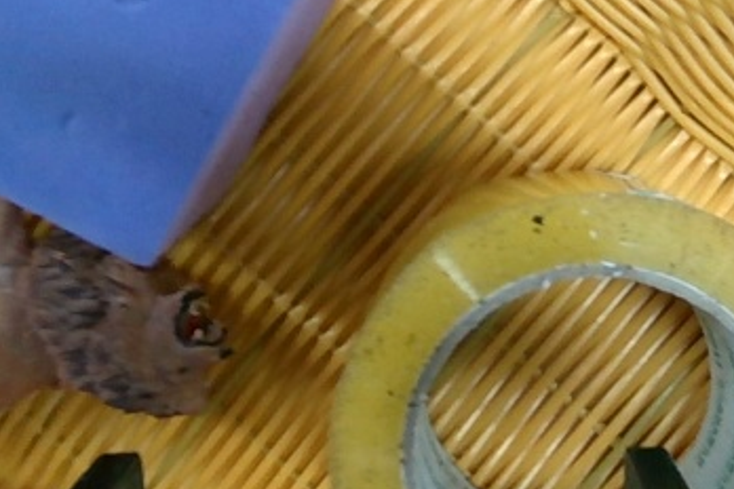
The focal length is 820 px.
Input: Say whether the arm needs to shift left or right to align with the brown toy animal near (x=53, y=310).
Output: left
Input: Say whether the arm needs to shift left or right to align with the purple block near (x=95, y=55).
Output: left
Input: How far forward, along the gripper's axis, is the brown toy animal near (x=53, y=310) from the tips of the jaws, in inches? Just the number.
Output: 1.0
